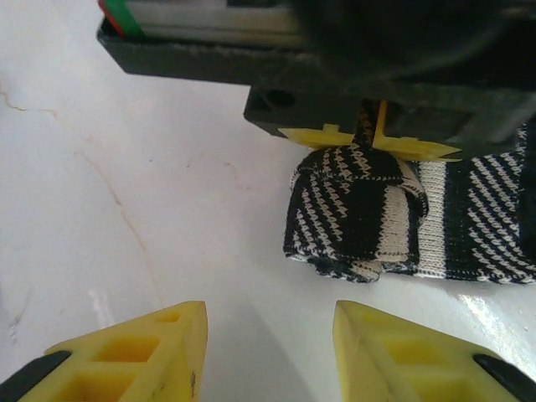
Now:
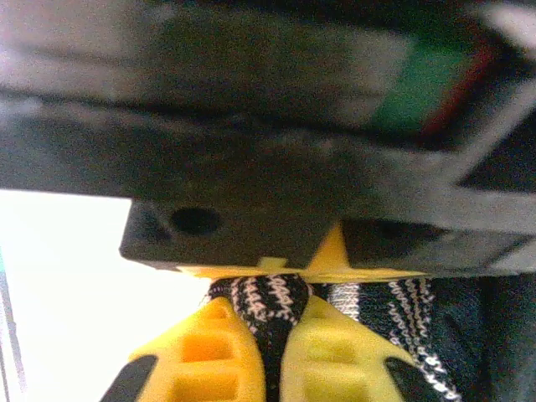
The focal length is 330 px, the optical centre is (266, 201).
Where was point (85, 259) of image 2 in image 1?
[62, 114]
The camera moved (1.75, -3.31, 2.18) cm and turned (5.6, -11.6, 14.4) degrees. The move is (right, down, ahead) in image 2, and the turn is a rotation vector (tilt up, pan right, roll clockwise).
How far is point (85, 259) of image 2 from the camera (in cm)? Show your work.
In image 1: (62, 114)
Lens distortion: small
Without the rotation = (62, 114) rotated by (-5.6, 11.6, -14.4) degrees = (137, 194)
Disparity in y = 194 − 259 = -65 px
Pixels from centre = 194 − 201 = -7 px
Depth = (focal length × move down − pixels from centre × move ahead) ÷ disparity = (330 × (-3.31) − (-7) × 2.18) ÷ (-65) = (-1092.3 − (-15.26)) ÷ (-65) = -1077.04 ÷ (-65) = 16.6 cm
